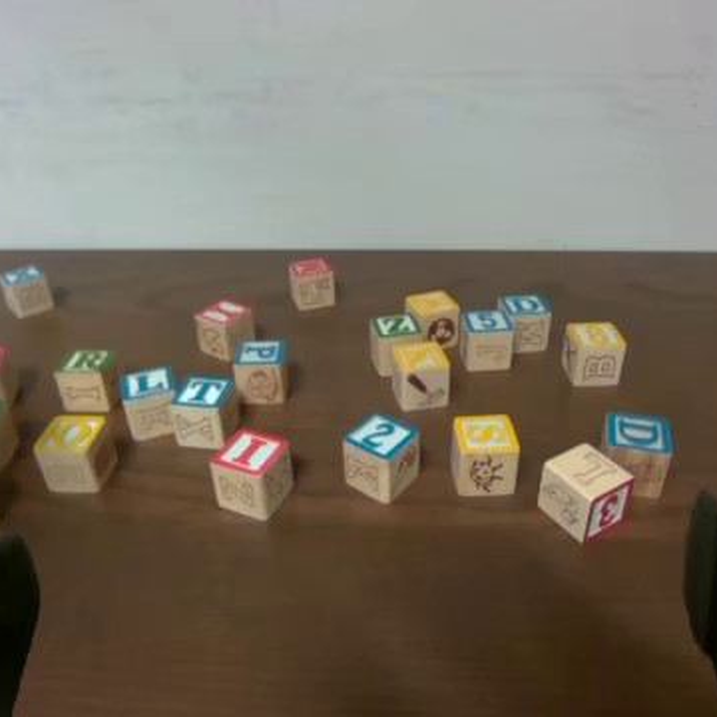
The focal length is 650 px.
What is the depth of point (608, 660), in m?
0.255
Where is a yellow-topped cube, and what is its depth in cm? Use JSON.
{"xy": [76, 457], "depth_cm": 33.4}
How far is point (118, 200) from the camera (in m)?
0.619
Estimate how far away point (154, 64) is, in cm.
55.0
